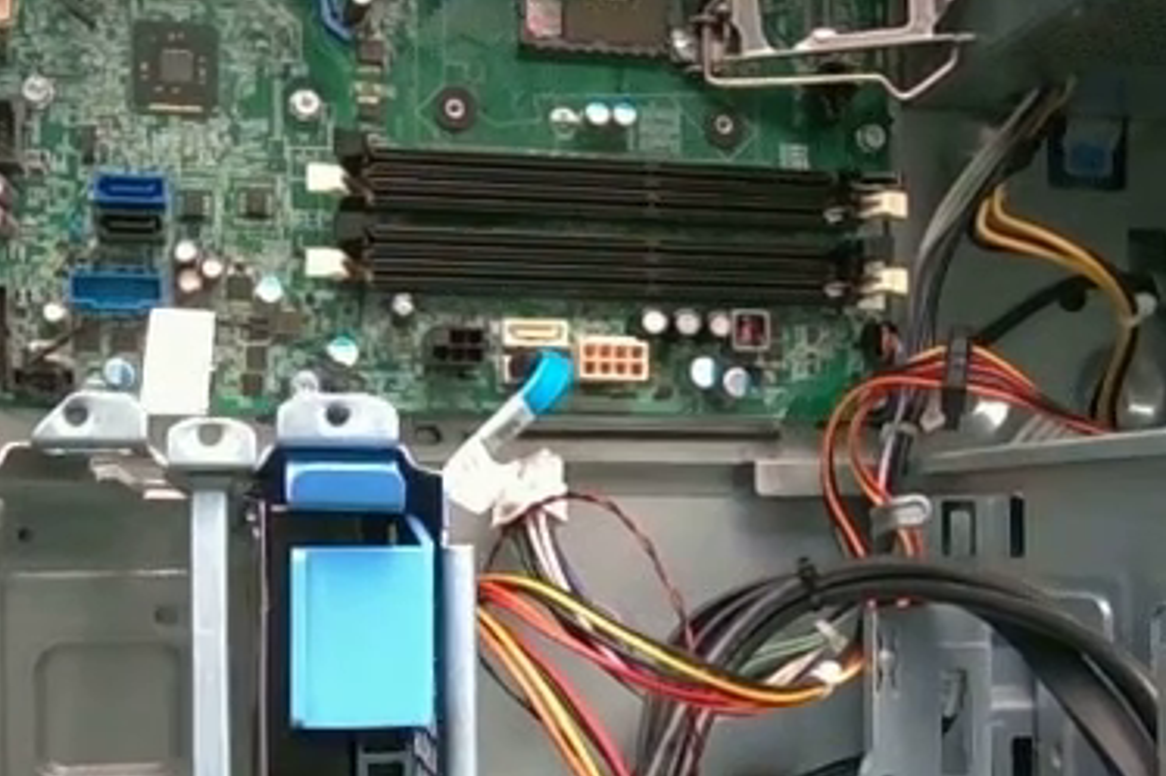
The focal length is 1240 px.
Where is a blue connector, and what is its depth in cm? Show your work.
Position in the image: (98, 291)
Edges: (70, 291), (160, 291)
Apparent span = 160 − 70 = 90 px
True span ≈ 2.2 cm
Distance = focal length × true span / apparent span = 1240 × 2.2 / 90 = 30.3 cm
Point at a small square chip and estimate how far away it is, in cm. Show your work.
Position in the image: (173, 48)
Edges: (176, 23), (176, 113)
Apparent span = 113 − 23 = 90 px
True span ≈ 2.3 cm
Distance = focal length × true span / apparent span = 1240 × 2.3 / 90 = 31.7 cm
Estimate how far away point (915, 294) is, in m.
0.337
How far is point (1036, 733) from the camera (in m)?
0.356
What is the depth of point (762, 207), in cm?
33.1
